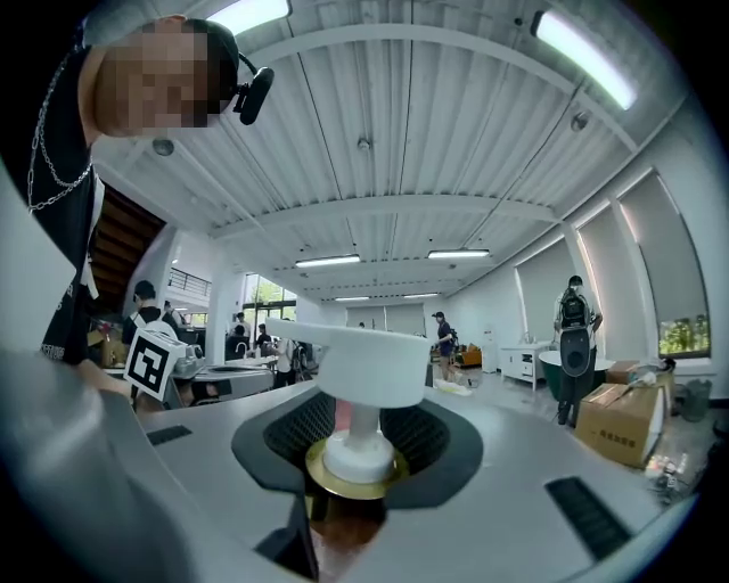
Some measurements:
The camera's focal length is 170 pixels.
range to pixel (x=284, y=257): 3.43 metres.
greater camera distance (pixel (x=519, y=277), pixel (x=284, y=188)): Pixel (x=519, y=277).
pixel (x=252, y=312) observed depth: 4.92 metres.
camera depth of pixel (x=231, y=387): 0.17 metres.
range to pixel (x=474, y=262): 3.58 metres.
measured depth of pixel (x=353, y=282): 4.80 metres.
